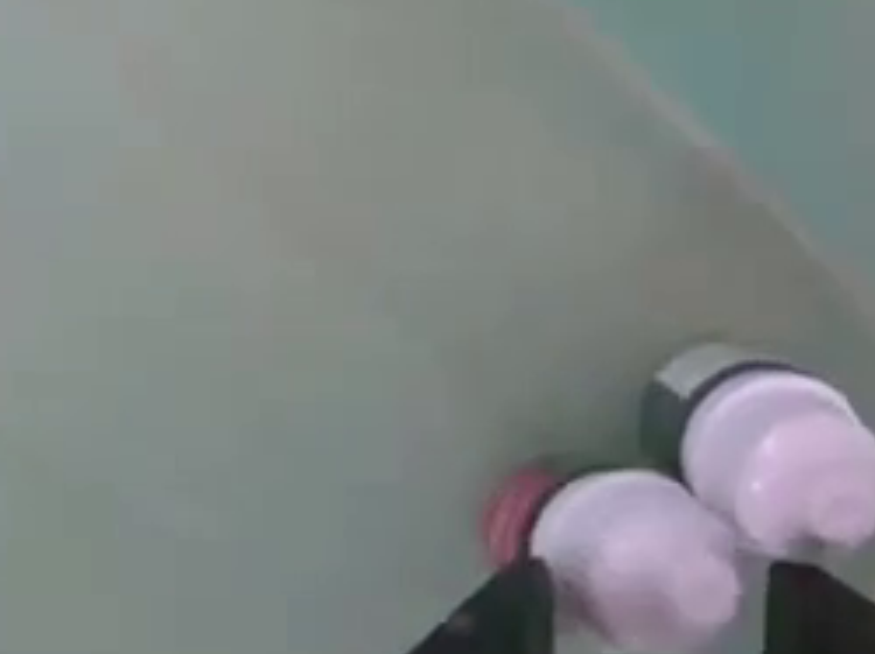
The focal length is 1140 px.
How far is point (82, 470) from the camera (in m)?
0.13
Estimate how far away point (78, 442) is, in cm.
13.3
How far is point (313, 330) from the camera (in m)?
0.13
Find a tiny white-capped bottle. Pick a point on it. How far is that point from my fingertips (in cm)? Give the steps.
Where the fingertips would meet: at (678, 638), depth ≈ 10.9 cm
Tiny white-capped bottle: at (764, 438), depth ≈ 11.0 cm
Forward = object depth - fingertip depth = 11.0 - 10.9 = 0.1 cm
Right of the fingertips ≈ 0.8 cm
Down from the fingertips ≈ -1.9 cm
Straight-line distance = √(forward² + right² + down²) = √(0.1² + 0.8² + (-1.9)²) = 2.1 cm
